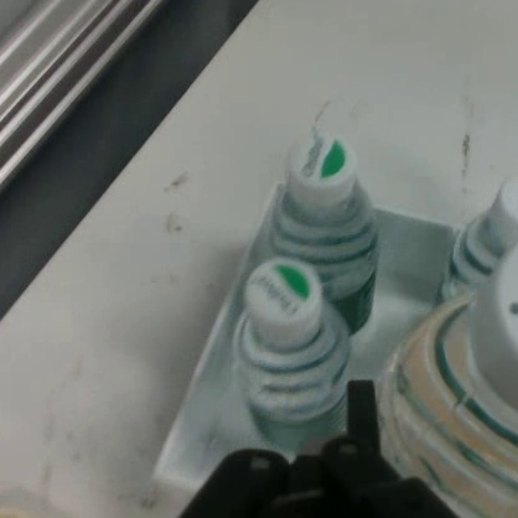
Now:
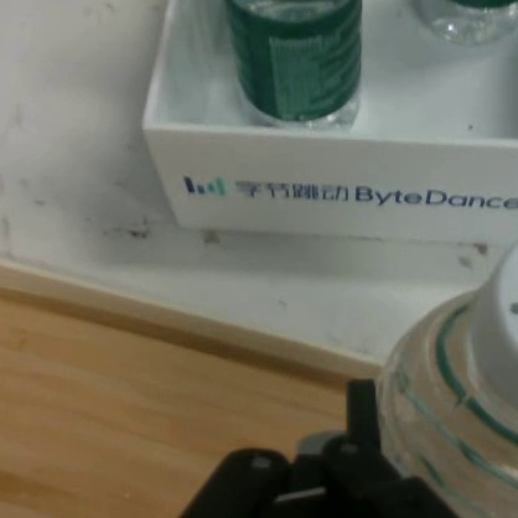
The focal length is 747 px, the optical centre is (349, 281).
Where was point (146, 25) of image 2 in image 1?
[198, 299]
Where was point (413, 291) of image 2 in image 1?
out of view
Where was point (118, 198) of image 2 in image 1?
[138, 466]
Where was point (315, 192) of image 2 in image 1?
out of view
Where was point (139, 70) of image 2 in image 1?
[182, 342]
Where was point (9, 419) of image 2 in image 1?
out of view
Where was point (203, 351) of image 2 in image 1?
out of view
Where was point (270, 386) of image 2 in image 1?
out of view
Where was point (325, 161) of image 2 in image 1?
out of view
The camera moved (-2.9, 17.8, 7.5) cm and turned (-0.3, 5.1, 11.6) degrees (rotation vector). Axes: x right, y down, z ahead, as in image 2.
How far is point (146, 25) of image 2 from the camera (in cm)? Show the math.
In image 1: (198, 299)
Lens distortion: small
With the camera's turn undone = (198, 299) rotated by (0.3, -5.1, -11.6) degrees = (134, 333)
Disparity in y = 333 - 25 = 308 px
Pixels from centre = 333 - 281 = 52 px
Depth = (focal length * move down - pixels from centre * move ahead) / disparity = (747 * 17.8 - 52 * 7.5) / 308 = (13296.6 - 390) / 308 = 12906.6 / 308 = 41.9 cm
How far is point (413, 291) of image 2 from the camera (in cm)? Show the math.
In image 1: out of view, so can't triangulate
Estimated depth ≈ 35.0 cm
